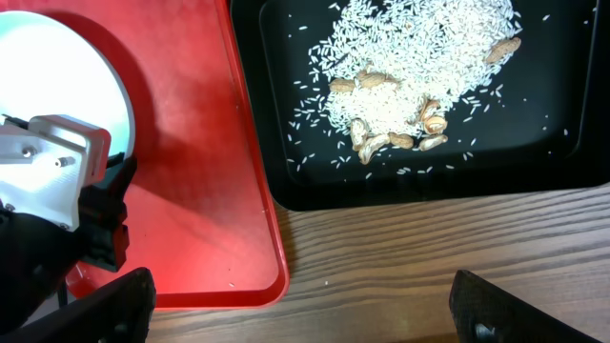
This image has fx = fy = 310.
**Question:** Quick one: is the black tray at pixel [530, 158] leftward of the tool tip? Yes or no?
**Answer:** no

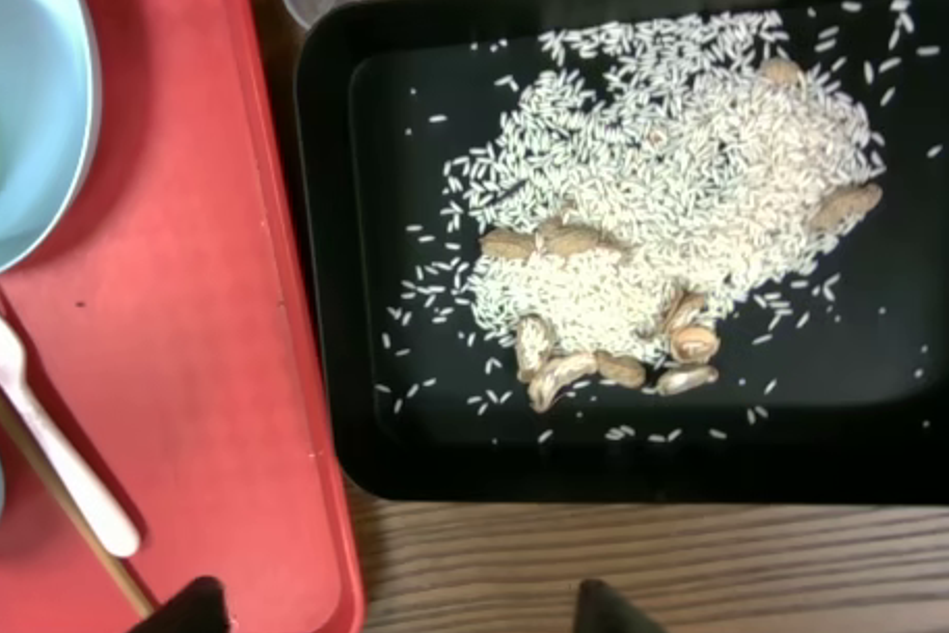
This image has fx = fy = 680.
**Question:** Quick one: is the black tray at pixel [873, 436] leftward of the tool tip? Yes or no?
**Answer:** no

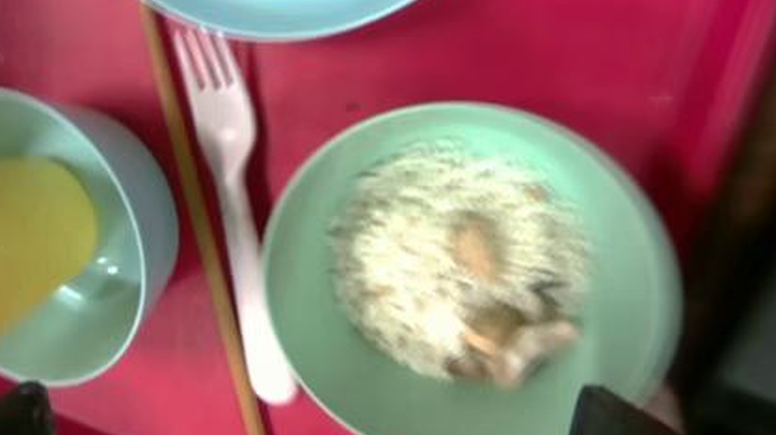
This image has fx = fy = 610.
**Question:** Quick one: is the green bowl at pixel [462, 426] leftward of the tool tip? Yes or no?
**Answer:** no

